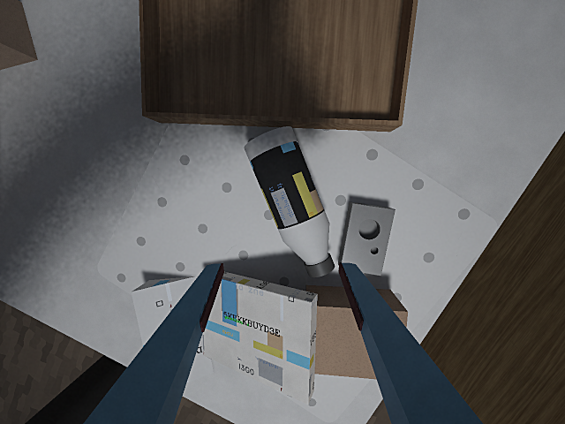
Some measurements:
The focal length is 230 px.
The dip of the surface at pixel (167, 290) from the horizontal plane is 26°.
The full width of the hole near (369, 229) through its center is 2 centimetres.
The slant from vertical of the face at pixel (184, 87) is 90°.
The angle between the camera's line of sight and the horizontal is 80°.
